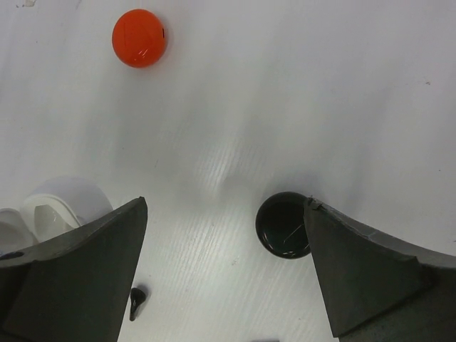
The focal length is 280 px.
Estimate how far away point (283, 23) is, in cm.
21.7
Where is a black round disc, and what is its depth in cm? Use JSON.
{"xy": [284, 224], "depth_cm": 19.8}
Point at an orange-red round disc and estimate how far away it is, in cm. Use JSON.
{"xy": [140, 37], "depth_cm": 23.3}
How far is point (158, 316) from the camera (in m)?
0.252
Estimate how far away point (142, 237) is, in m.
0.143
